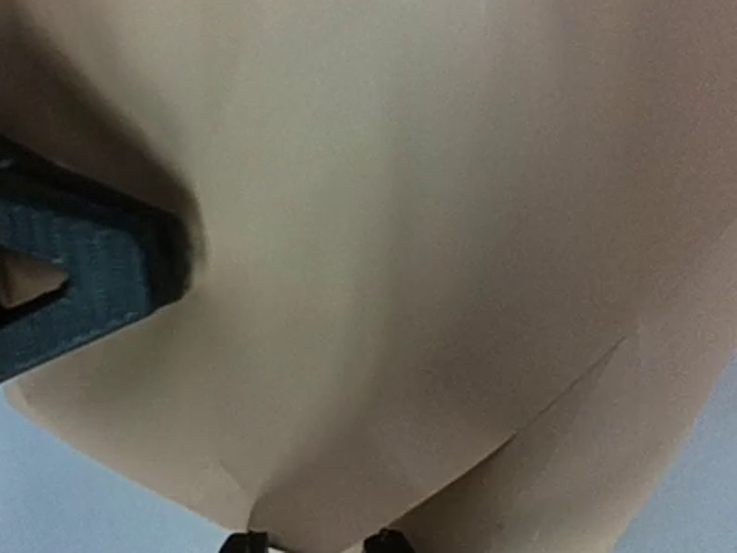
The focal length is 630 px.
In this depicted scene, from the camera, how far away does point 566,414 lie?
10.0 centimetres

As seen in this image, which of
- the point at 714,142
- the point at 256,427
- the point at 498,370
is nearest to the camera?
the point at 714,142

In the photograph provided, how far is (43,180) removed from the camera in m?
0.110

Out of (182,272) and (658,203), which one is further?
(182,272)

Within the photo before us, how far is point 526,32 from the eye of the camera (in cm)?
9.0

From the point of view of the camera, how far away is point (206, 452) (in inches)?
5.77

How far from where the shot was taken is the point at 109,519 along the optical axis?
0.189 metres

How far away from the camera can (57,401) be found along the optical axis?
0.186 m

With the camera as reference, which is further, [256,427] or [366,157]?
[256,427]

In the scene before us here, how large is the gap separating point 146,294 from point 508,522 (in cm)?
7.6

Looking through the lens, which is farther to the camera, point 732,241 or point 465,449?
point 465,449

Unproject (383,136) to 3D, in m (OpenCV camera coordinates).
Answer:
(0.003, -0.024, 0.105)

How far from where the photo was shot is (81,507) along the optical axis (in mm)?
199

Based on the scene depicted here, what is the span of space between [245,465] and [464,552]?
5.4 cm

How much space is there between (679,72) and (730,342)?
0.133 feet

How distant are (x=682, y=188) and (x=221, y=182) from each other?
0.280 feet

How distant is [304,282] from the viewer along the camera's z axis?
0.119m

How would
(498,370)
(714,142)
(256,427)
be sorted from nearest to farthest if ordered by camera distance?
1. (714,142)
2. (498,370)
3. (256,427)

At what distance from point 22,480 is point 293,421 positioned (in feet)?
0.545

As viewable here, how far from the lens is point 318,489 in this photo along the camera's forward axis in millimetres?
130

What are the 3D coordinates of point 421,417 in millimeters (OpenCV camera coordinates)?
(10, 26, 113)

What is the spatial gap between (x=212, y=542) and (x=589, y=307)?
0.397 ft

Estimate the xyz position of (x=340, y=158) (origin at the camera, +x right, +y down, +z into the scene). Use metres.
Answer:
(-0.005, -0.021, 0.110)
